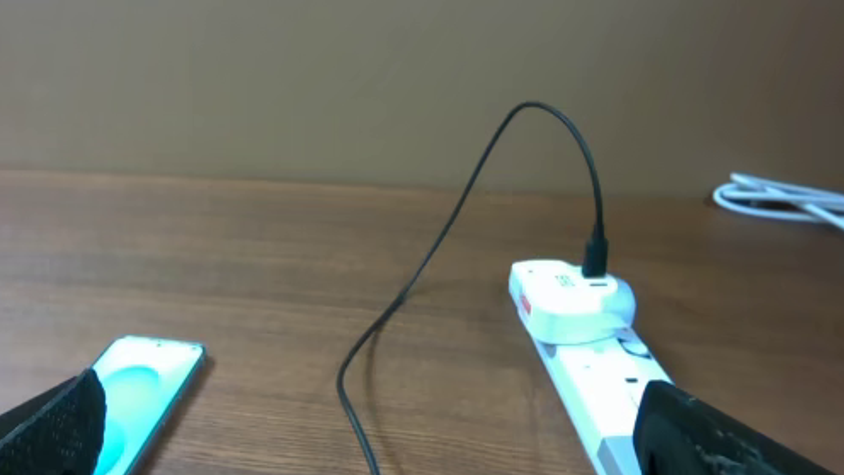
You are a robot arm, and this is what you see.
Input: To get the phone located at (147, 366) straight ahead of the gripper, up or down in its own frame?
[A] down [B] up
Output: A
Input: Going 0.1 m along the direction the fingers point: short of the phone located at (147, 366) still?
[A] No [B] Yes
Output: B
